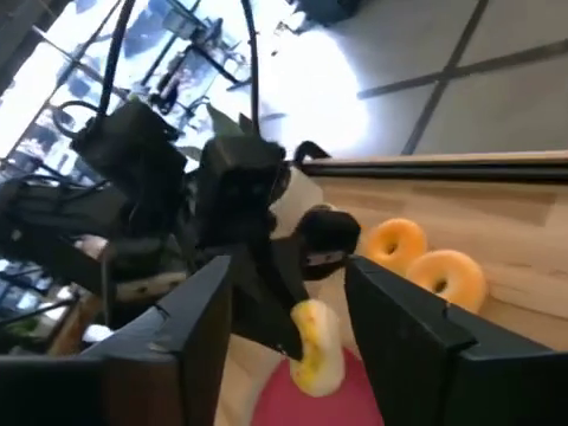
<question>Guess how far the surface at column 38, row 76 is from the lens. I need it in meters.</question>
<answer>3.66 m</answer>
<question>Need depth of the surface at column 42, row 75 from the camera. I need it in meters.</question>
<answer>3.68 m</answer>
<question>please estimate depth for the surface at column 288, row 89
I need it in meters.</question>
<answer>3.55 m</answer>
<question>camera to the surface at column 473, row 53 distance pls
I need it in meters.</question>
<answer>1.94 m</answer>
